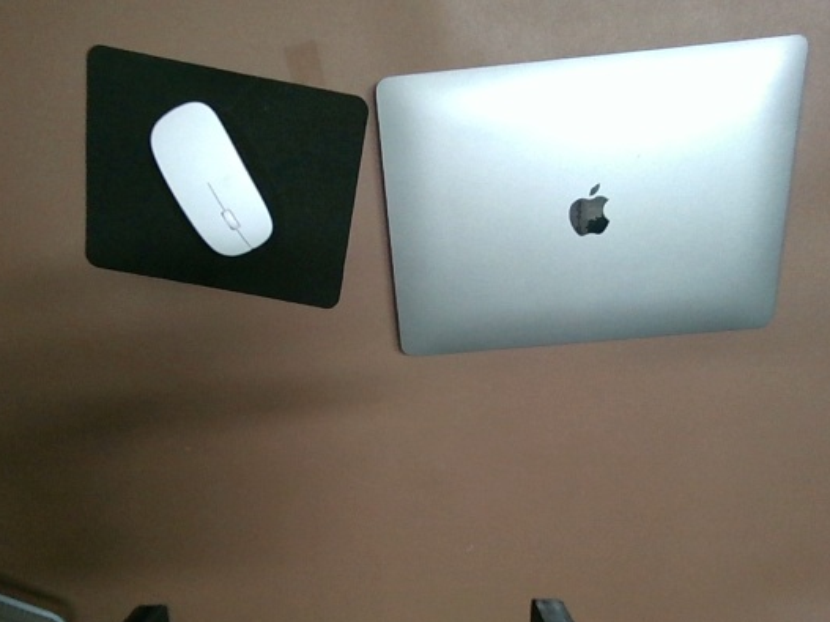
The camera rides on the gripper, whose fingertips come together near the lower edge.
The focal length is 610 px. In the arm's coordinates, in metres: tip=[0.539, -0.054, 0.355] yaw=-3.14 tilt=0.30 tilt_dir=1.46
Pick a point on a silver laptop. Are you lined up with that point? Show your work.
Silver laptop: pixel (585, 197)
Where the gripper would land: (393, 297)
Offset right in the image ≈ 0.144 m
Offset up in the image ≈ 0.077 m
Image right, in the arm's axes = (cos(yaw), sin(yaw)) = (cos(-3.14), sin(-3.14)) = (-1.000, -0.002)
Image up, in the arm's axes = (-sin(yaw), cos(yaw)) = (0.002, -1.000)
Move = offset right × image right + offset up × image up = 0.144 × (-1.000, -0.002) + 0.077 × (0.002, -1.000) = (-0.144, -0.077) m
New position = tip + move = (0.539, -0.054) + (-0.144, -0.077) = (0.395, -0.131) m
Length of the move = √((-0.144)² + (-0.077)²) = 0.163 m
Lined up (within 0.02 m)? 0.163 ≥ 0.02, so no
